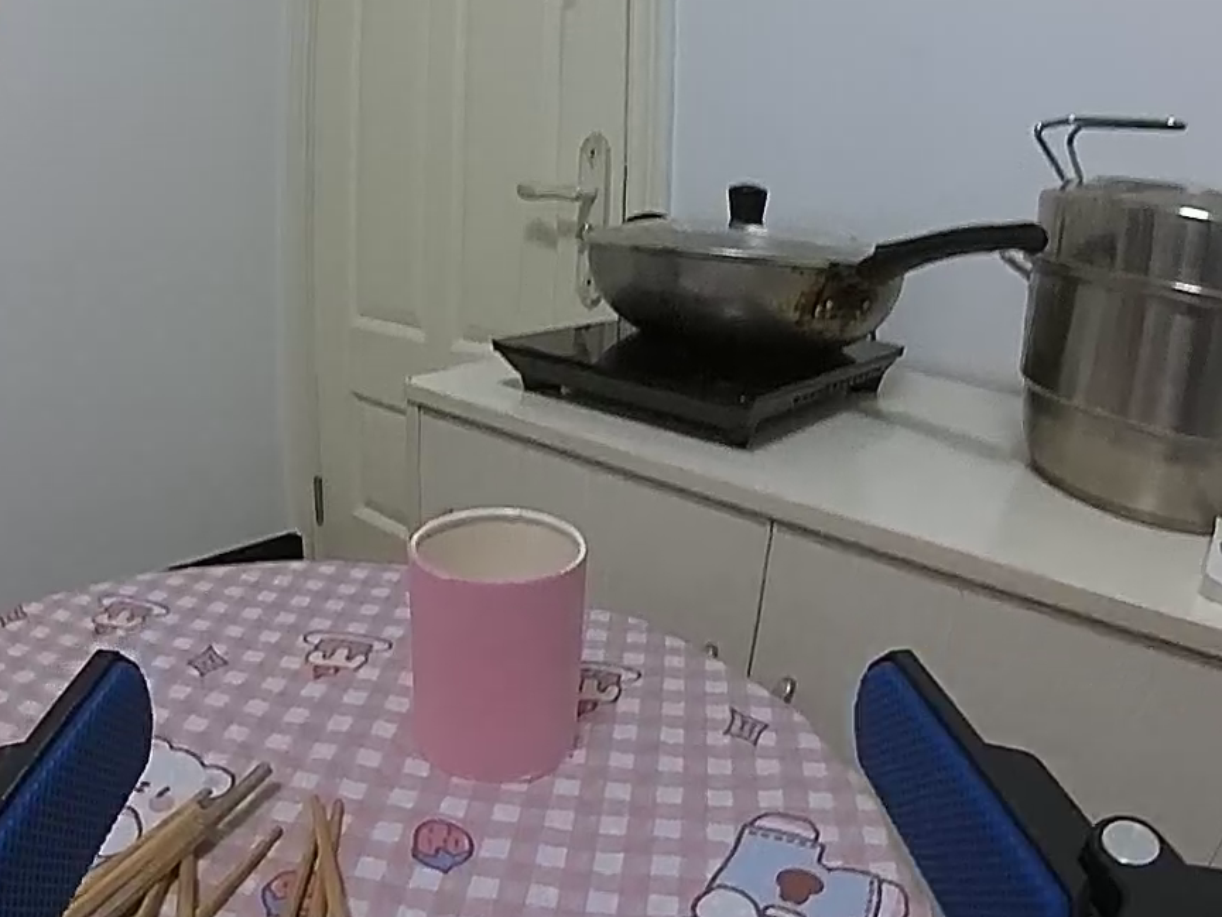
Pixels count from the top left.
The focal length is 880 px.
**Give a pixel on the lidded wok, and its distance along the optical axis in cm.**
x=729, y=286, 71.2 cm

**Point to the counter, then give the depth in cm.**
x=927, y=483, 59.3 cm

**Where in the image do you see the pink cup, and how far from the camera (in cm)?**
x=499, y=639, 36.4 cm

